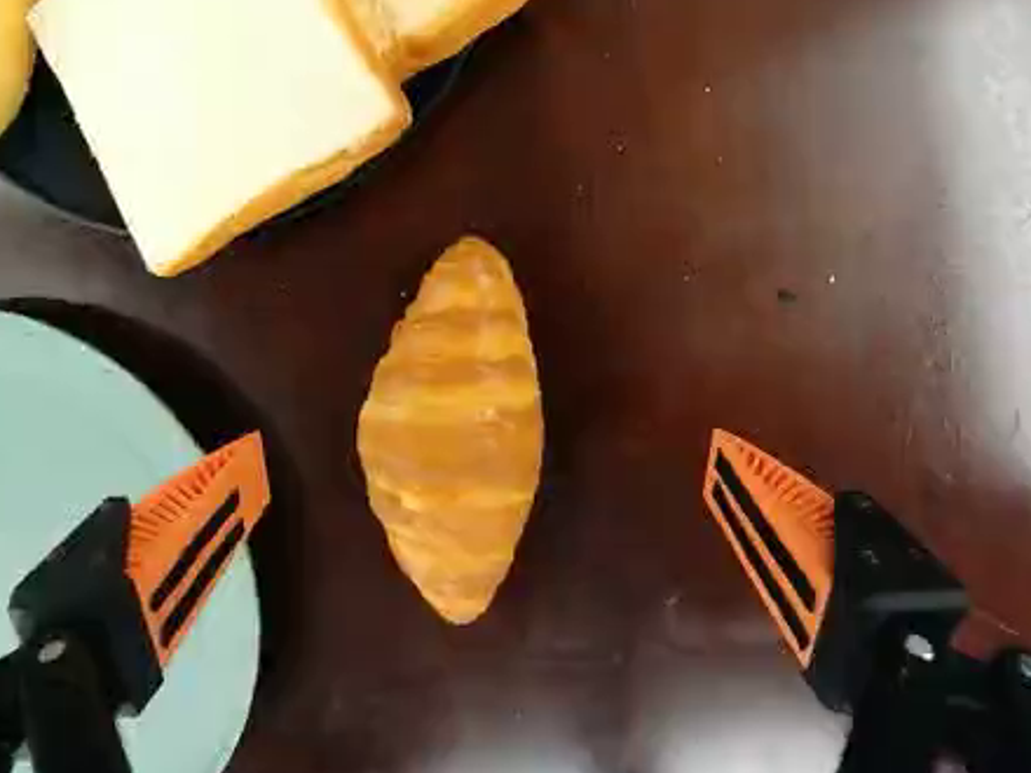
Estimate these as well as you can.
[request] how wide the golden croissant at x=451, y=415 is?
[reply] 6.4 cm
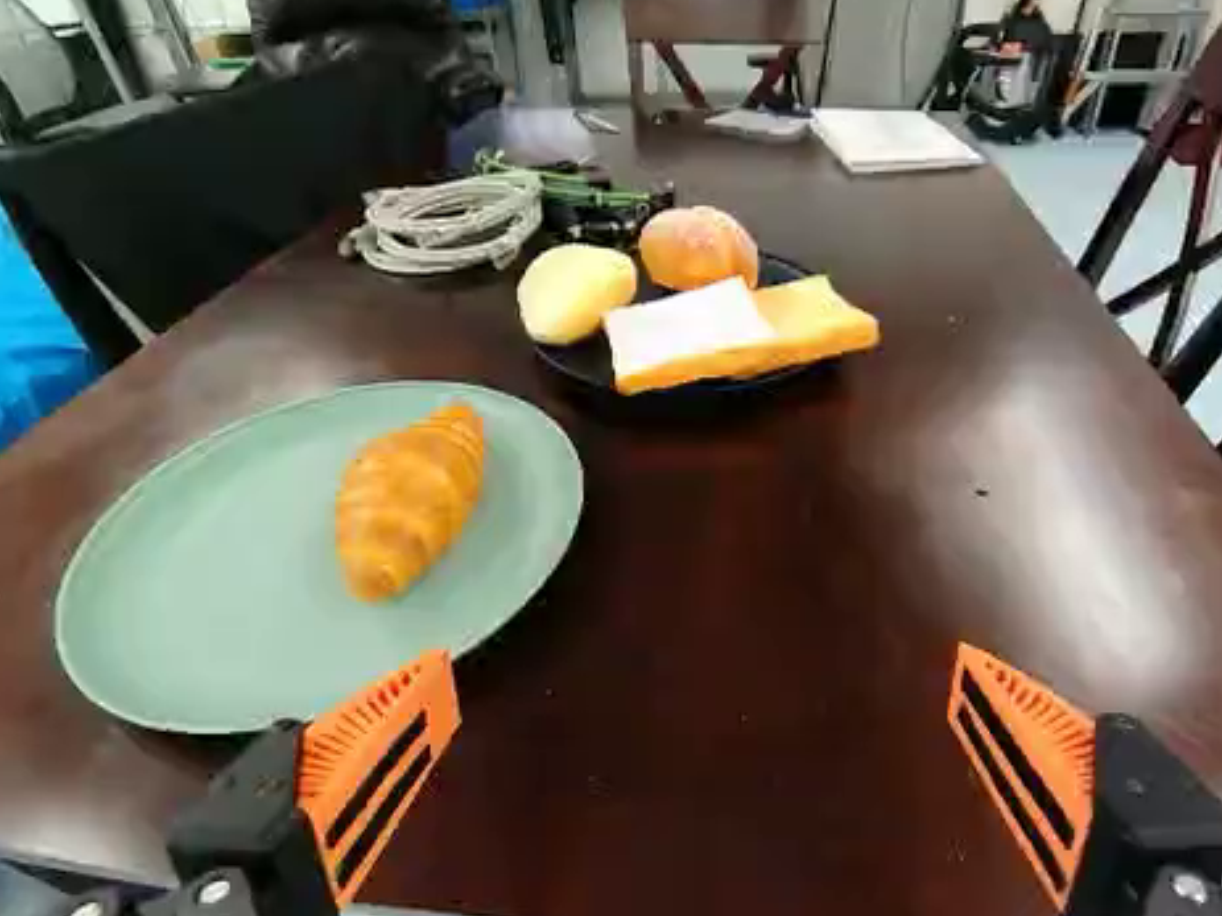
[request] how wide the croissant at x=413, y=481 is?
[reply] 6.6 cm
